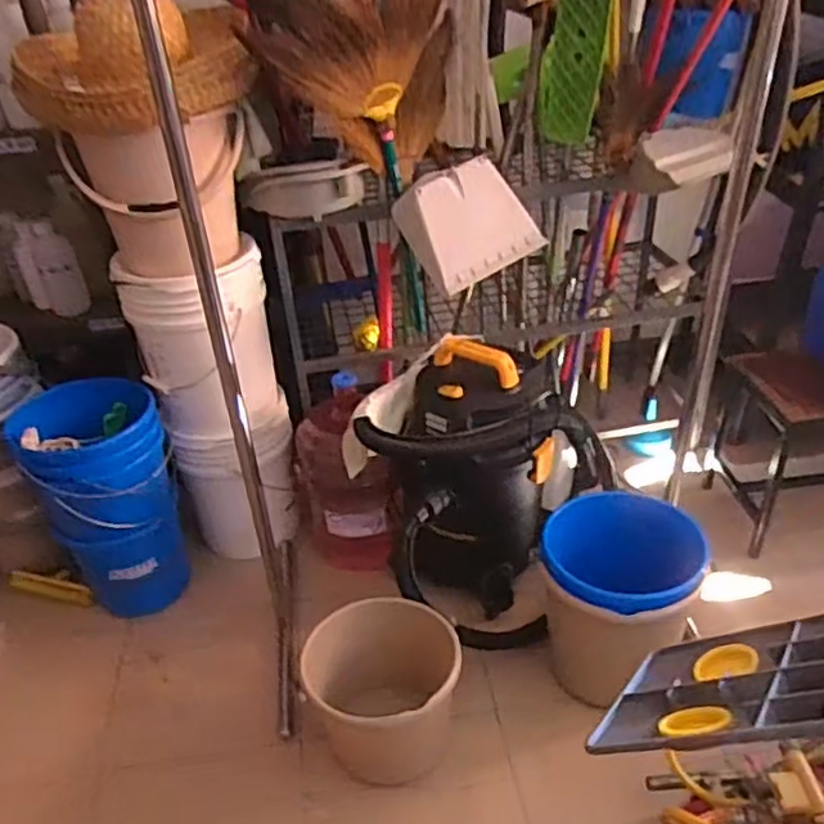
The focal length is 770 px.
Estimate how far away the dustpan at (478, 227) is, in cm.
159.4
